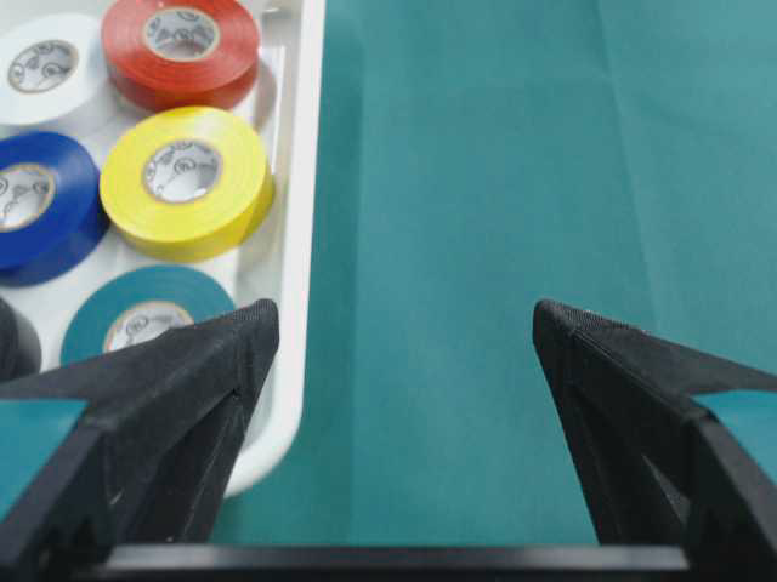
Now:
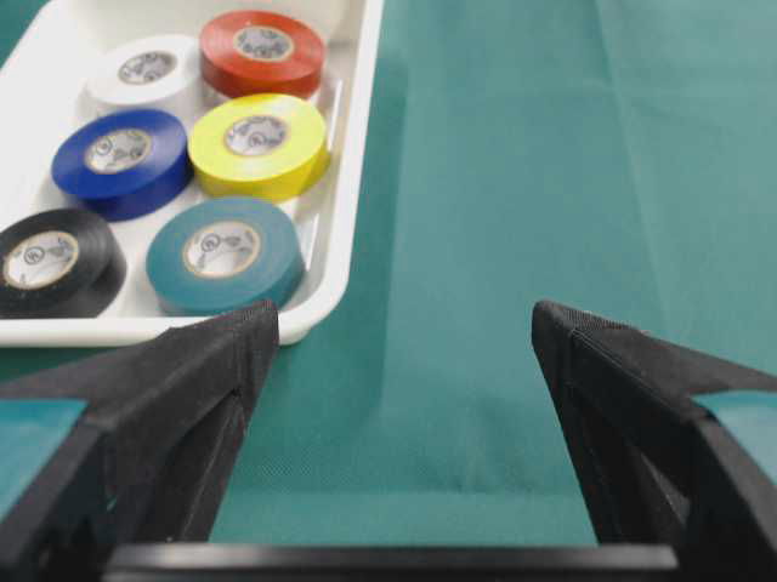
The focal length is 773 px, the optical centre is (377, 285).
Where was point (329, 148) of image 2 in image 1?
[273, 172]
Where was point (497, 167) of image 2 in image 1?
[472, 198]
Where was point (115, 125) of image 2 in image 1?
[9, 158]
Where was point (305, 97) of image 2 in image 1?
[238, 101]
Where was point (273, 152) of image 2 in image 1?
[204, 196]
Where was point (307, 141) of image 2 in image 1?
[244, 176]
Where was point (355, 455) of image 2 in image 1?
out of view
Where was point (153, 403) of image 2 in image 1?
on the gripper
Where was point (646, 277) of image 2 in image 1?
hidden
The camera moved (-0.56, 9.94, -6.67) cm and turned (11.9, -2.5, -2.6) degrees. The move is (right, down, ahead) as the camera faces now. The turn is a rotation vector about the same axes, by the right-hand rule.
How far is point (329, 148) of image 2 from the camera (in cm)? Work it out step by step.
Same point in image 1: (273, 172)
Lens distortion: small
With the camera's turn undone = (273, 172) rotated by (-11.9, 2.5, 2.6) degrees = (310, 330)
Shift in y = 330 − 148 = 182 px
Pixels from centre = 330 − 285 = 45 px
Depth = (focal length × move down − pixels from centre × move ahead) / shift = (773 × 9.94 − 45 × (-6.67)) / 182 = (7683.62 − (-300.15)) / 182 = 7983.77 / 182 = 43.9 cm
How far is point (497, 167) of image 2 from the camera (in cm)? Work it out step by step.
Same point in image 1: (472, 198)
Lens distortion: small
With the camera's turn undone = (472, 198) rotated by (-11.9, 2.5, 2.6) degrees = (507, 364)
Shift in y = 364 − 167 = 197 px
Pixels from centre = 364 − 285 = 79 px
Depth = (focal length × move down − pixels from centre × move ahead) / shift = (773 × 9.94 − 79 × (-6.67)) / 197 = (7683.62 − (-526.93)) / 197 = 8210.55 / 197 = 41.7 cm
